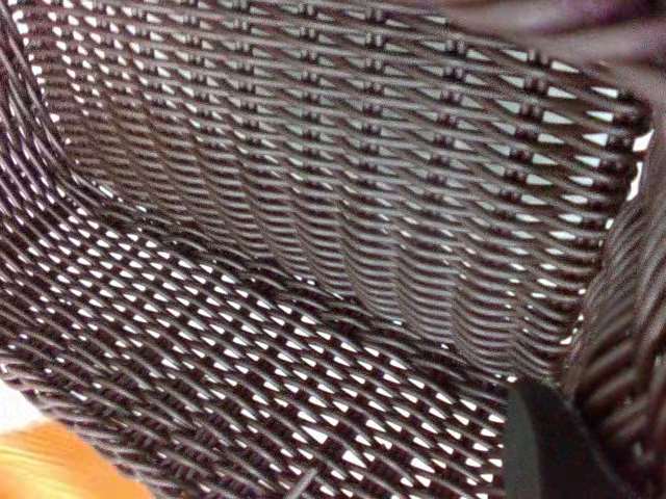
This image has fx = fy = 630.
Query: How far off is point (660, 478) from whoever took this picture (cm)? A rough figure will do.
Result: 11 centimeters
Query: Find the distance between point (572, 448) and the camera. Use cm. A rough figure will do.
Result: 10 centimeters
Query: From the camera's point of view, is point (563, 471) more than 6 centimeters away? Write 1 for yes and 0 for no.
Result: 1
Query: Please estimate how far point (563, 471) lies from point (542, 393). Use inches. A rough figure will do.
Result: 1 inch
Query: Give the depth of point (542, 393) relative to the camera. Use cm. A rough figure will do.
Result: 12 centimeters
